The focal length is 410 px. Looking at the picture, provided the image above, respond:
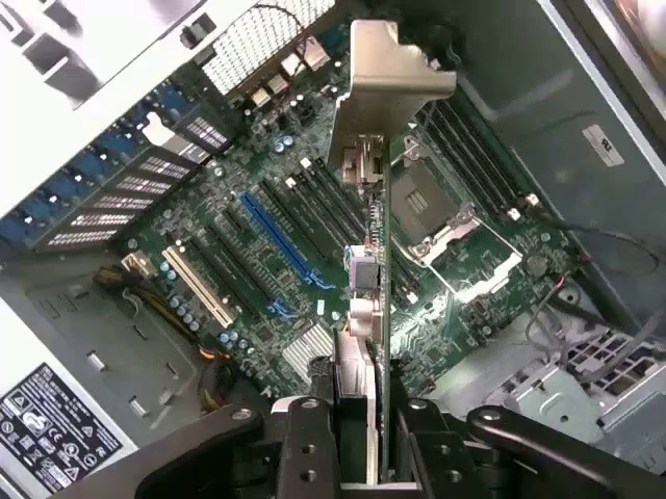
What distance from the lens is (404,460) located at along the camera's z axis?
0.095m

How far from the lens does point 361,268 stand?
136mm

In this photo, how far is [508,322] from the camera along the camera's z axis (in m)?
0.378

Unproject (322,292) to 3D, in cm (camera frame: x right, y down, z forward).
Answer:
(-0.9, 3.5, 37.3)

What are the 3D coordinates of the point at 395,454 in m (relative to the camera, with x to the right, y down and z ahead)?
(0.017, 0.053, 0.107)

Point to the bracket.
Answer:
(387, 89)

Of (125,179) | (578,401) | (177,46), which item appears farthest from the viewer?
(578,401)

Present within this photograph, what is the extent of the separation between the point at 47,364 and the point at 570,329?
43.0 cm

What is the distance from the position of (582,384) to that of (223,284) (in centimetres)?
32.4

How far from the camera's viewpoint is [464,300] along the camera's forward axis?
32.6 cm

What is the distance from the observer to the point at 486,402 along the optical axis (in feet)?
1.301

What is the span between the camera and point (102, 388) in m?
0.242

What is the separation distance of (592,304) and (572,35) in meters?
0.277

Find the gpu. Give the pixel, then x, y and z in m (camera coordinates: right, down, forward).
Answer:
(370, 300), at (0.013, 0.016, 0.139)

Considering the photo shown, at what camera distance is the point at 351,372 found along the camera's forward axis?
5.12 inches

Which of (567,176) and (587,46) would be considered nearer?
(587,46)

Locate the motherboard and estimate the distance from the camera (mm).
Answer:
(260, 176), 363 mm

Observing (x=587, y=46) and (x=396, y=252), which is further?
(x=396, y=252)

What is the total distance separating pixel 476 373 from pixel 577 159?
209 mm

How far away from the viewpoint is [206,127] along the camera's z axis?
0.290 meters
